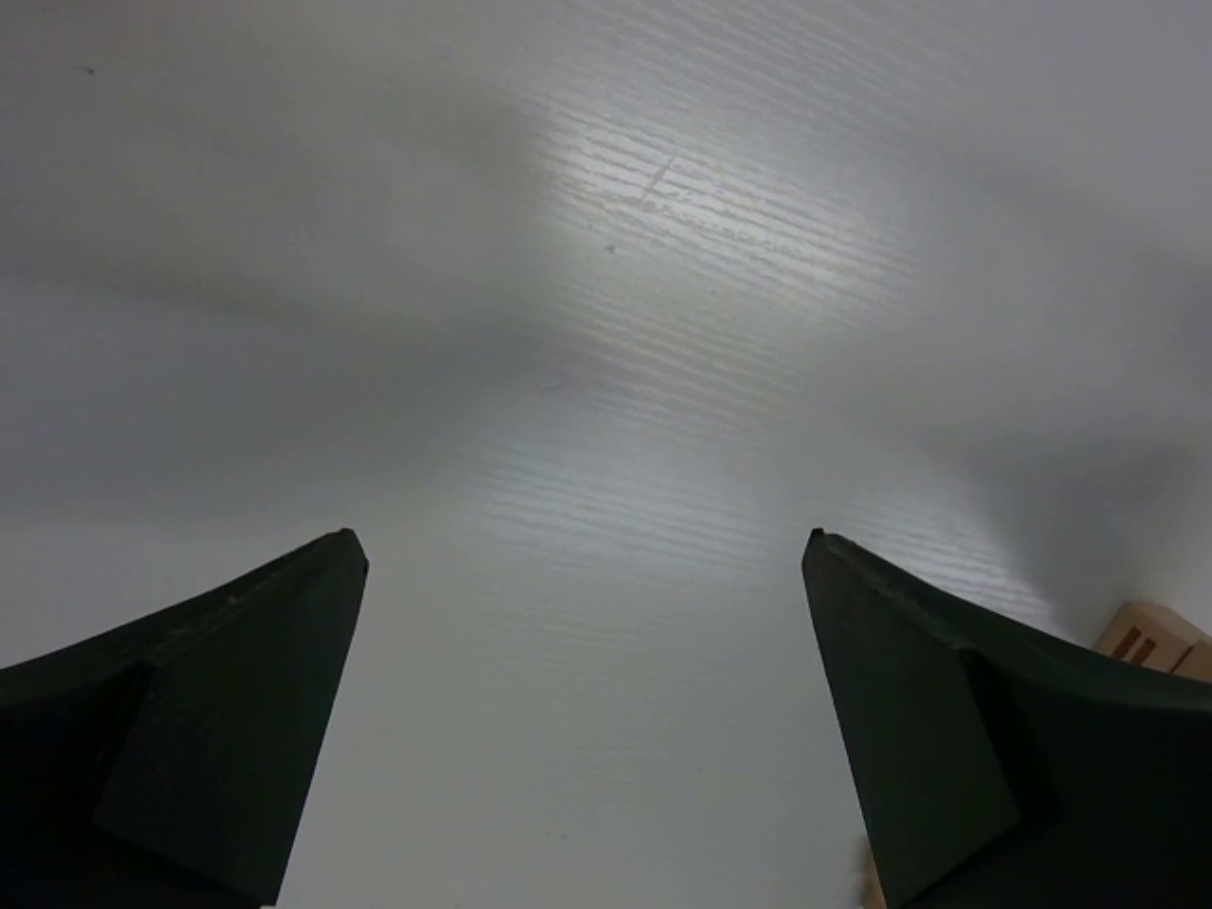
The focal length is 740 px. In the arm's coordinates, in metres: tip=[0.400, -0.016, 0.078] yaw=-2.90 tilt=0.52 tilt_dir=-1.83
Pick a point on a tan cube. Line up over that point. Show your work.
Tan cube: pixel (1159, 642)
Going straight down, the gripper lands at: (524, 428)
Gap right in the image ≈ 0.257 m
Gap up in the image ≈ -0.121 m
Image right, in the arm's axes = (cos(yaw), sin(yaw)) = (cos(-2.90), sin(-2.90)) = (-0.971, -0.239)
Image up, in the arm's axes = (-sin(yaw), cos(yaw)) = (0.239, -0.971)
Move = gap right * image right + gap up * image up = 0.257 * (-0.971, -0.239) + (-0.121) * (0.239, -0.971) = (-0.278, 0.056) m
Target = tip + move = (0.400, -0.016) + (-0.278, 0.056) = (0.122, 0.040) m
Distance to move = sqrt((-0.278)^2 + 0.056^2) = 0.284 m
Lined up already (within 0.02 m)? 0.284 >= 0.02, so no
